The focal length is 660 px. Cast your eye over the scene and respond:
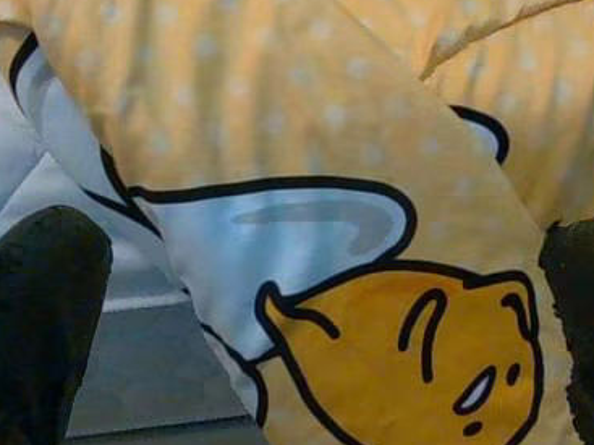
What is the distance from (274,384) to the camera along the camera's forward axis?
0.329 metres

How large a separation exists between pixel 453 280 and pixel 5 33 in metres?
0.253

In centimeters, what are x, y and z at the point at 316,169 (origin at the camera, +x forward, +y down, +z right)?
(31.4, -2.6, 0.9)

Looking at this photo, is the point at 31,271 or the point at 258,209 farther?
the point at 258,209

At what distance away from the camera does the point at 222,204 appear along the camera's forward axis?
30.5 centimetres

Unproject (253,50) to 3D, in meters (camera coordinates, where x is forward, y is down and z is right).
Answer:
(0.310, -0.082, -0.021)

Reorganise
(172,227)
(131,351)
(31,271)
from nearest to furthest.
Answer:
1. (31,271)
2. (172,227)
3. (131,351)

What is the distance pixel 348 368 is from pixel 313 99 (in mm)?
134

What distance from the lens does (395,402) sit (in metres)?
0.340

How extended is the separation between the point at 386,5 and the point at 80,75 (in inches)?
6.55

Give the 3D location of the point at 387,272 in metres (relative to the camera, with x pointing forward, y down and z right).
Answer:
(0.330, 0.025, 0.045)

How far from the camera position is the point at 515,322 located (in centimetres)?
34.7

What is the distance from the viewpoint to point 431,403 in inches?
13.52

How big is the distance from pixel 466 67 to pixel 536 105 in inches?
1.58

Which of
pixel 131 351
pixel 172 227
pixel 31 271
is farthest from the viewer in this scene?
pixel 131 351

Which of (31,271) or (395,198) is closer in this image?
(31,271)

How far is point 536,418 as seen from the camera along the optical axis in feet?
1.166

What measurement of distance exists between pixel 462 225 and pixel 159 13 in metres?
0.181

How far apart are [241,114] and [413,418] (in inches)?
6.97

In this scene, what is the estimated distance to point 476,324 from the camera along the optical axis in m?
0.342

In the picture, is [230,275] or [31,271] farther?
[230,275]

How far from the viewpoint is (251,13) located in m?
0.314

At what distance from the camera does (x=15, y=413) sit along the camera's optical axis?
0.066m
